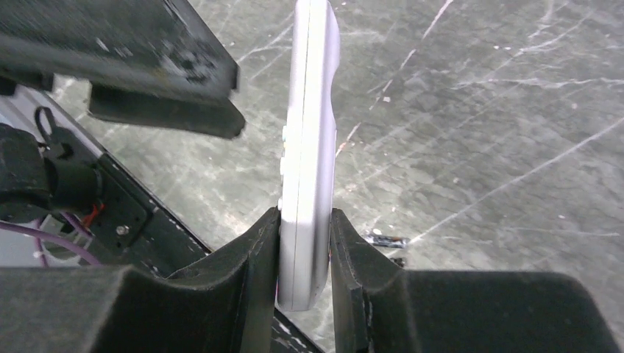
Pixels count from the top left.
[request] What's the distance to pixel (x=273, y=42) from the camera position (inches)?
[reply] 15.1 inches
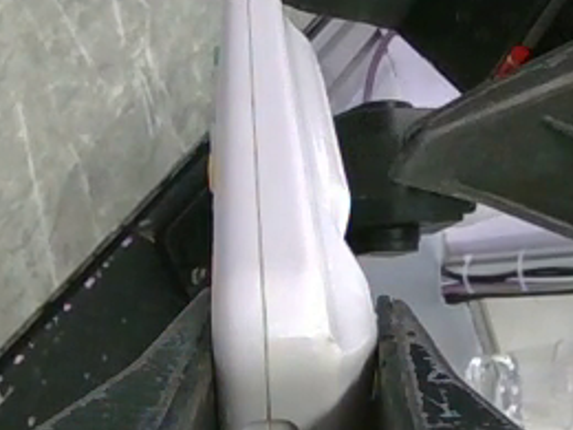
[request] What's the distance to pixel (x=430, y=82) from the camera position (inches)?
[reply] 34.3 inches
